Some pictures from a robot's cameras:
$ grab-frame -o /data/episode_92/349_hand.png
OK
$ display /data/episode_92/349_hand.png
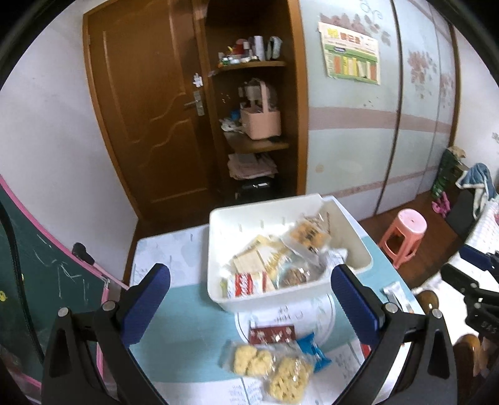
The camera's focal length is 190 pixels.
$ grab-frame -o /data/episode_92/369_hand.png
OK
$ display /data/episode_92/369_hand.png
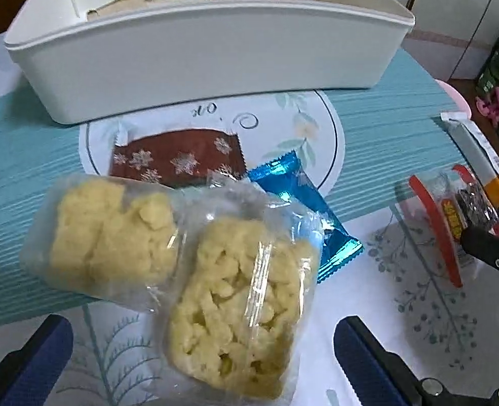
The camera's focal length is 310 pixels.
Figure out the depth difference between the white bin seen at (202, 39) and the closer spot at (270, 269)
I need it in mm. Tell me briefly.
Depth difference is 48 mm.
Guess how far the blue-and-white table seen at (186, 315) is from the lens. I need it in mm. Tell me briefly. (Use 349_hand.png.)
353 mm or so.
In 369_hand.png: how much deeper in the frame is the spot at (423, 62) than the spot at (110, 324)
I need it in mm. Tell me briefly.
1248 mm, approximately.
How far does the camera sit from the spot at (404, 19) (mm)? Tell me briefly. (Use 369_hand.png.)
198 mm from the camera.
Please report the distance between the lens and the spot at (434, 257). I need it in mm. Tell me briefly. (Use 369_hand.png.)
Somewhere near 193 mm.
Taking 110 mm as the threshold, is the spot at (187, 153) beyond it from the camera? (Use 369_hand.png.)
yes
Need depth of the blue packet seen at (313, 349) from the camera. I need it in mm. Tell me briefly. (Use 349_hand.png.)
Around 255 mm.
